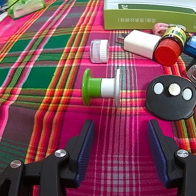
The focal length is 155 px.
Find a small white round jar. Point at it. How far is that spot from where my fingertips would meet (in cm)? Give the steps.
Where the fingertips would meet: at (120, 124), depth ≈ 13.1 cm
Small white round jar: at (100, 51), depth ≈ 16.2 cm
Ahead = object depth - fingertip depth = 16.2 - 13.1 = 3.1 cm
Right of the fingertips ≈ -2.2 cm
Down from the fingertips ≈ -7.0 cm
Distance = √(ahead² + right² + down²) = √(3.1² + (-2.2)² + (-7.0)²) = 8.0 cm
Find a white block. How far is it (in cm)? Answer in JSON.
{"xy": [141, 44], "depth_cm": 17.8}
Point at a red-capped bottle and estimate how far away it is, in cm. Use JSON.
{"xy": [171, 46], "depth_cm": 15.9}
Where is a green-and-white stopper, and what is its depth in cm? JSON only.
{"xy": [101, 86], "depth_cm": 12.3}
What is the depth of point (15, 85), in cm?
15.7
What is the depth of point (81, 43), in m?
0.211
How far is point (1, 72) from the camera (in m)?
0.172
